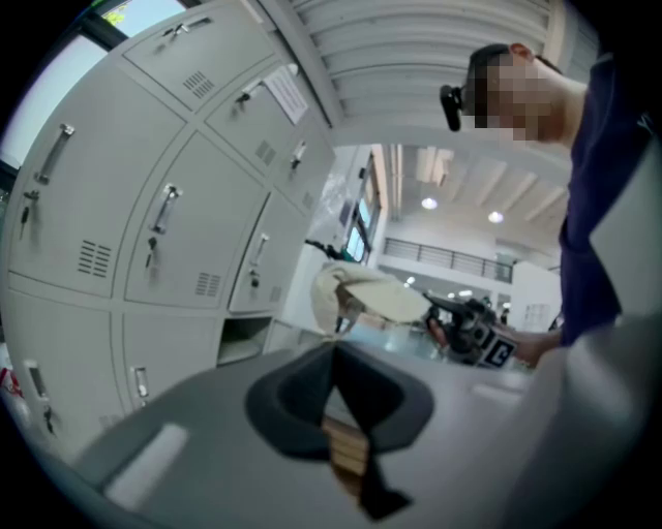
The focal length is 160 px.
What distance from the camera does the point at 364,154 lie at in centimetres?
240.8

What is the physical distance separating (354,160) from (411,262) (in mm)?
4719

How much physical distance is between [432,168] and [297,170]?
17.449 feet

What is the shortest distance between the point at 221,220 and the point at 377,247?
17.964ft

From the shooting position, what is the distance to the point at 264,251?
52.0 centimetres

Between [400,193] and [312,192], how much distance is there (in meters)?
5.485

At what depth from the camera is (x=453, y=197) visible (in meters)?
4.693

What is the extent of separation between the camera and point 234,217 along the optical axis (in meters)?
0.403

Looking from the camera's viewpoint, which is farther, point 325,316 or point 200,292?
point 200,292

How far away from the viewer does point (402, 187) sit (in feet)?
16.977

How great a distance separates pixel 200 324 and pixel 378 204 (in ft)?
19.724

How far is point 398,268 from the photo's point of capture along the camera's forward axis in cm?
579.5

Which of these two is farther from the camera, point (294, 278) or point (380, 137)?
point (380, 137)

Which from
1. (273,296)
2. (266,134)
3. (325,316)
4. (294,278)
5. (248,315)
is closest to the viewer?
(325,316)

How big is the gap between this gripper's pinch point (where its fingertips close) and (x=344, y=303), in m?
0.170

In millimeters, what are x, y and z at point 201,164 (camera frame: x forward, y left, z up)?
(274, 322, 246)

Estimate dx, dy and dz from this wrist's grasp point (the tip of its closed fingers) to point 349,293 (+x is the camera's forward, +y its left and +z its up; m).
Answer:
(0.150, -0.020, 0.004)

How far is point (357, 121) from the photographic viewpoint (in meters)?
1.261

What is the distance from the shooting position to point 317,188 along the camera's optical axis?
0.736 metres

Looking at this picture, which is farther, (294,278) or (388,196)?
(388,196)

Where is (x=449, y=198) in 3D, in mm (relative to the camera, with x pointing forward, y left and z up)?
(4808, -4400, 2490)

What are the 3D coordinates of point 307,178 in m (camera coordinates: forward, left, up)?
(0.652, 0.113, 0.395)

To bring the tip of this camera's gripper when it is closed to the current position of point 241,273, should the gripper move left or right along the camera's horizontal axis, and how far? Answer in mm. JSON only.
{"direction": "left", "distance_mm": 297}

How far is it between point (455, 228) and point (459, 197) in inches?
48.08

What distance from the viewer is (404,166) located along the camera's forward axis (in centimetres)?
427.9

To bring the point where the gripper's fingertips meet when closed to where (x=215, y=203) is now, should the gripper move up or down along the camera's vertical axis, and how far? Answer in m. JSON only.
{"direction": "up", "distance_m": 0.218}

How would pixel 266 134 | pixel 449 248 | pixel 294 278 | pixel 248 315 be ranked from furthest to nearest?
1. pixel 449 248
2. pixel 294 278
3. pixel 248 315
4. pixel 266 134
